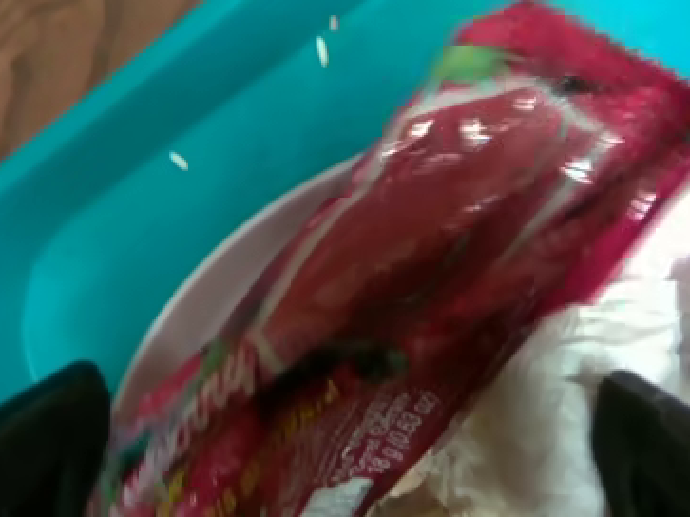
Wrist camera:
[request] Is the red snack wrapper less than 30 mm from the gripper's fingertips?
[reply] no
